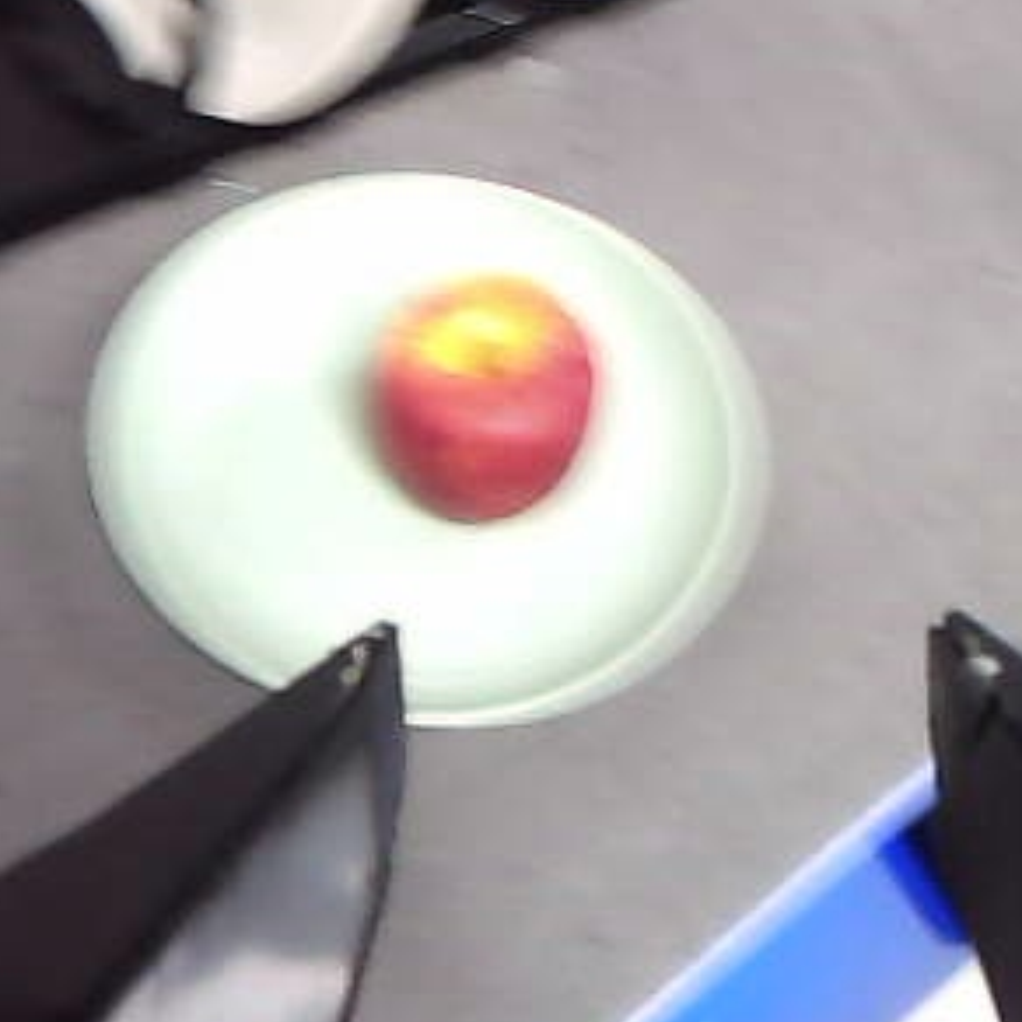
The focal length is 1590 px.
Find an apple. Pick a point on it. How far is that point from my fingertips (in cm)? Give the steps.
Where the fingertips would meet: at (669, 672), depth ≈ 13.3 cm
Apple: at (484, 376), depth ≈ 47.2 cm
Forward = object depth - fingertip depth = 47.2 - 13.3 = 33.9 cm
Right of the fingertips ≈ -5.5 cm
Down from the fingertips ≈ -2.0 cm
Straight-line distance = √(forward² + right² + down²) = √(33.9² + (-5.5)² + (-2.0)²) = 34.4 cm
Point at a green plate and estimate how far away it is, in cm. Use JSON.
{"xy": [260, 523], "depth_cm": 48.6}
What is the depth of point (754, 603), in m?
0.510
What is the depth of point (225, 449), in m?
0.496
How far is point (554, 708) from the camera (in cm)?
47.6
